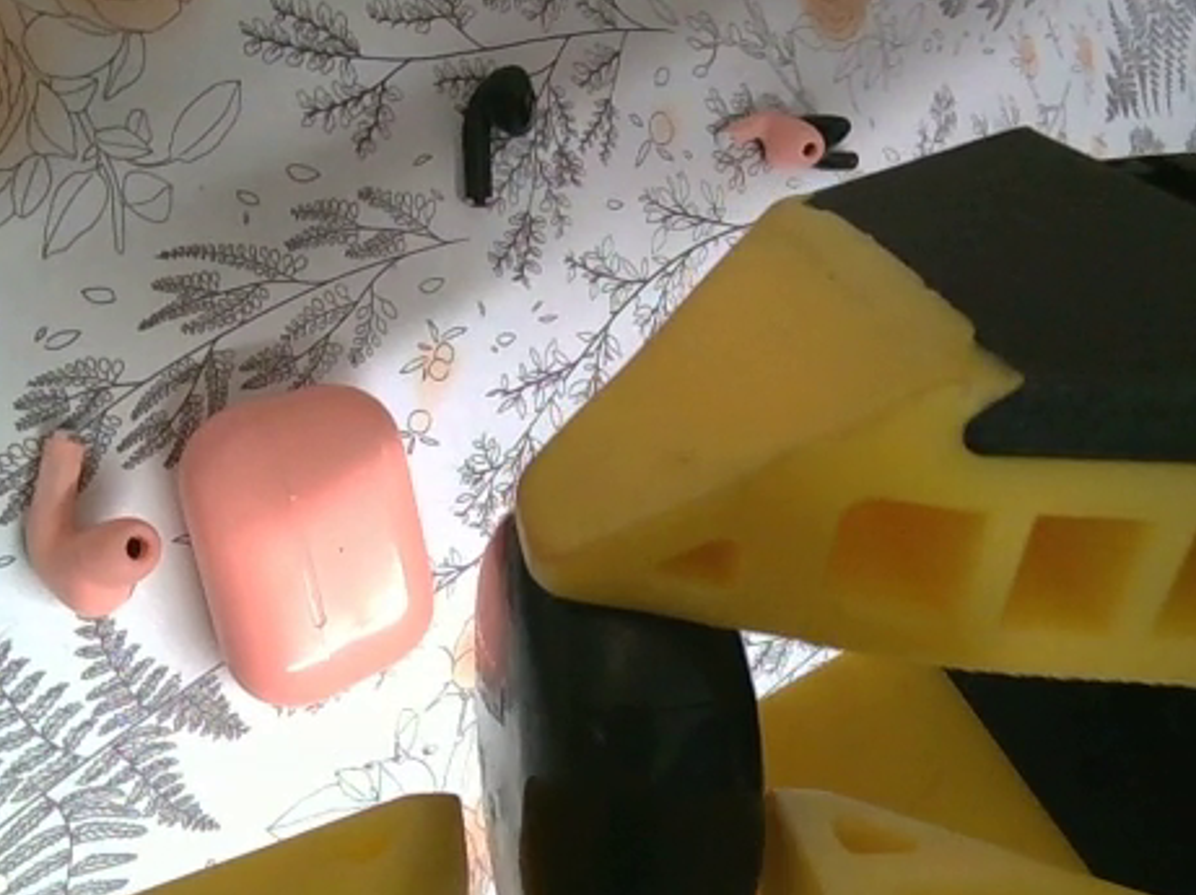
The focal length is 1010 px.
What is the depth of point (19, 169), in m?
0.17
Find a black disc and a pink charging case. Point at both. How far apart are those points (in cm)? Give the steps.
Black disc: at (629, 802), depth: about 7.6 cm
Pink charging case: at (304, 543), depth: about 18.8 cm
Gap in the image plane: about 5.8 cm
Depth gap = 18.8 - 7.6 = 11.2 cm
Distance = sqrt(gap in the image plane^2 + depth gap^2) = sqrt(5.8^2 + 11.2^2) = 12.6 cm
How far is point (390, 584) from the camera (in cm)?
20.1
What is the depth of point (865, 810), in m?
0.08
